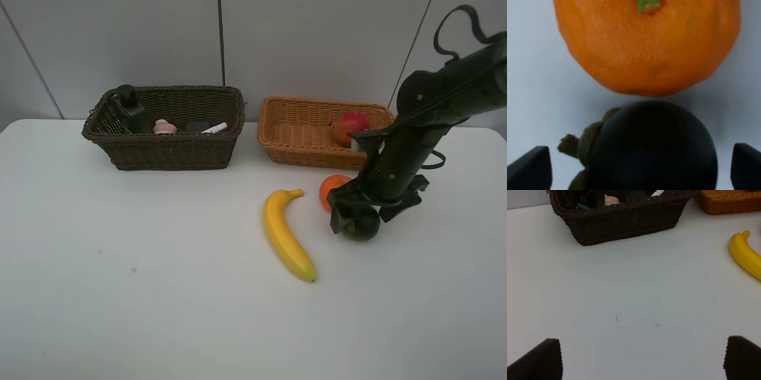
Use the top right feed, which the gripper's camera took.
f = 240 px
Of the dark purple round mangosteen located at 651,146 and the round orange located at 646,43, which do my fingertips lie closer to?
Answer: the dark purple round mangosteen
